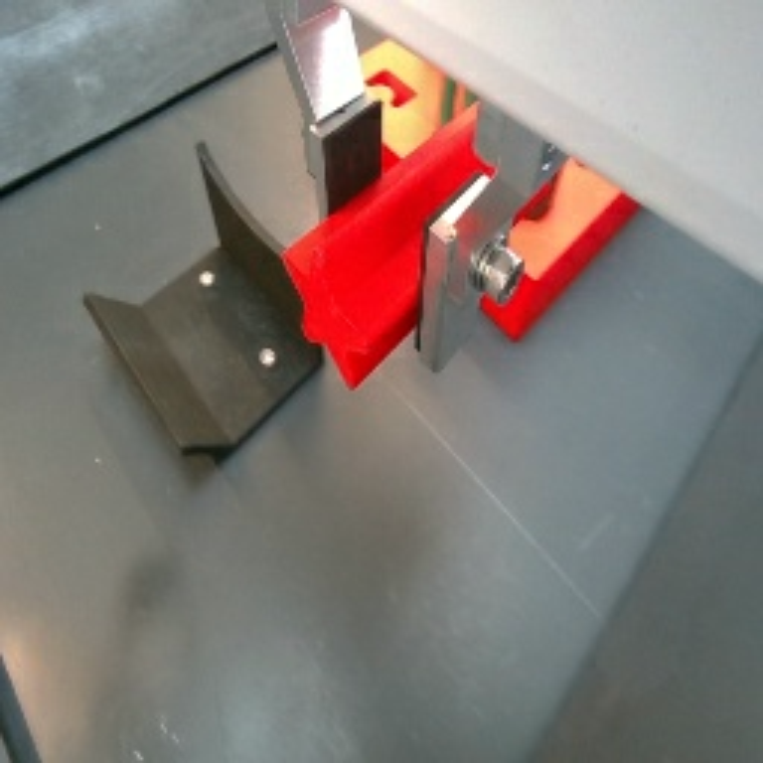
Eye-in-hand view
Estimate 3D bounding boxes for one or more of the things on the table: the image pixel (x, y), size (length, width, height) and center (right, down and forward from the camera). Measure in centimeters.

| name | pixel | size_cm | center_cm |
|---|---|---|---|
| black curved bracket | [219, 347] | [11.7, 10.4, 5.4] | [-11.6, -2.9, 30.3] |

